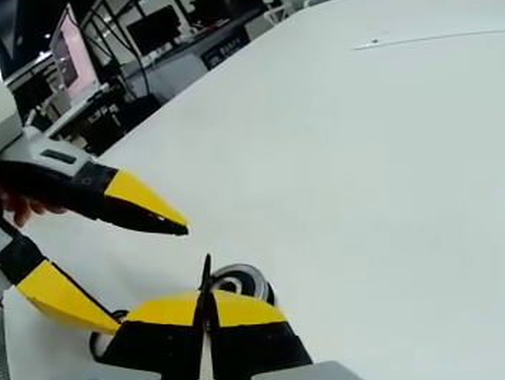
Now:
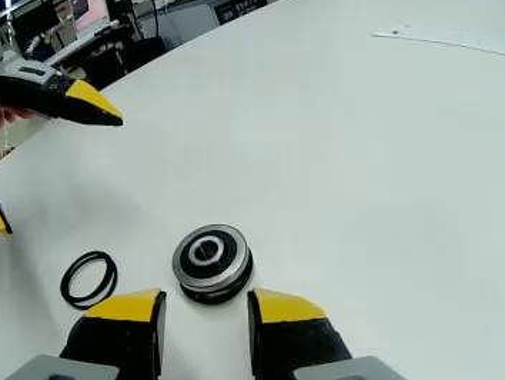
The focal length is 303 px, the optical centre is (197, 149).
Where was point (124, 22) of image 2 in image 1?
[115, 84]
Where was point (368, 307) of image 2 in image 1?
[398, 316]
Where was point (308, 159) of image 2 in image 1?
[313, 185]
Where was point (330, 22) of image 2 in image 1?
[311, 46]
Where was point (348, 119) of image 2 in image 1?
[345, 137]
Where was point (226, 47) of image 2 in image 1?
[217, 91]
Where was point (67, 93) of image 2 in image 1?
moved
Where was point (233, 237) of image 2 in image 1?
[250, 275]
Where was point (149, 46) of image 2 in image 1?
[142, 104]
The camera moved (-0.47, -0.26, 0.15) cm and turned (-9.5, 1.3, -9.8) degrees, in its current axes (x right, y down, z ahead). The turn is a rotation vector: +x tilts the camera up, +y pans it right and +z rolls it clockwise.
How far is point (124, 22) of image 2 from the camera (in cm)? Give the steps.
In image 1: (115, 84)
Lens distortion: too large to triangulate
Depth ≈ 72.6 cm
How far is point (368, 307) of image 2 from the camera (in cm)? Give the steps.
In image 1: (398, 316)
Lens distortion: too large to triangulate
Depth ≈ 11.0 cm
